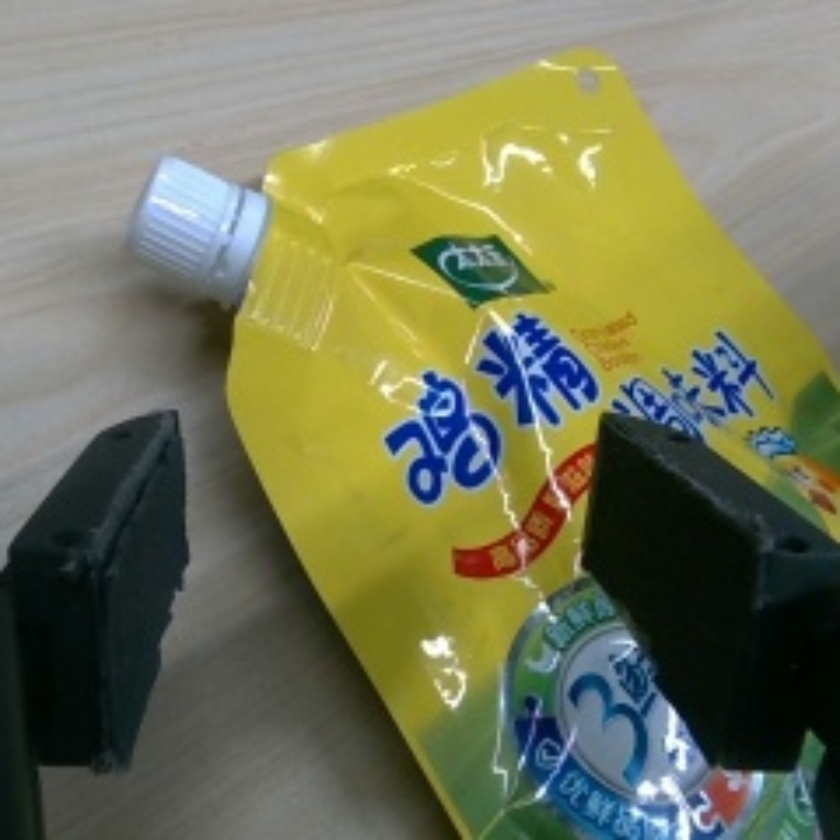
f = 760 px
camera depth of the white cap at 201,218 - 0.132 m.
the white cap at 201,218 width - 0.022 m.
